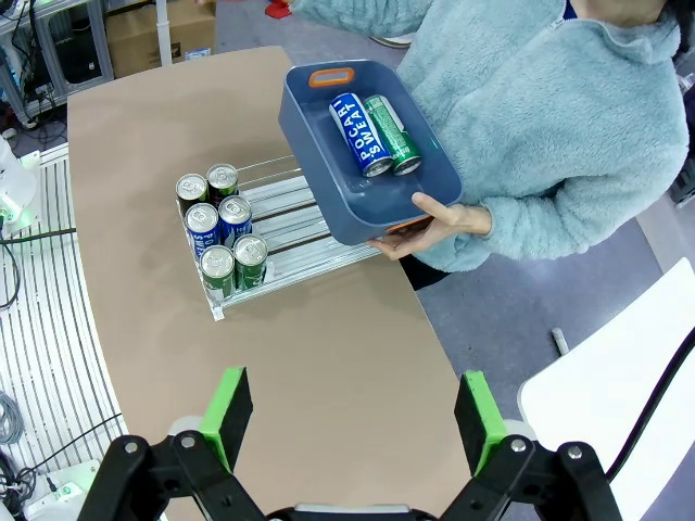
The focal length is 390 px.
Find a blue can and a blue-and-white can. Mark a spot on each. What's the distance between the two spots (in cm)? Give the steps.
Blue can: pixel (373, 156), depth ~ 55.7 cm
Blue-and-white can: pixel (235, 208), depth ~ 58.9 cm
Gap in the image plane ~ 22.4 cm
Depth gap = 58.9 - 55.7 = 3.2 cm
Straight-line distance = sqrt(gap in the image plane**2 + depth gap**2) = sqrt(22.4**2 + 3.2**2) = 22.6 cm
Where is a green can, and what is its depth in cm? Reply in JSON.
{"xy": [406, 156], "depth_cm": 57.2}
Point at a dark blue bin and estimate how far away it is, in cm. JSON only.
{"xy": [370, 206], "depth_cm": 58.0}
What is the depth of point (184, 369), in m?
0.61
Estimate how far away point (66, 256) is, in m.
0.74
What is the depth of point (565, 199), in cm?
54.1
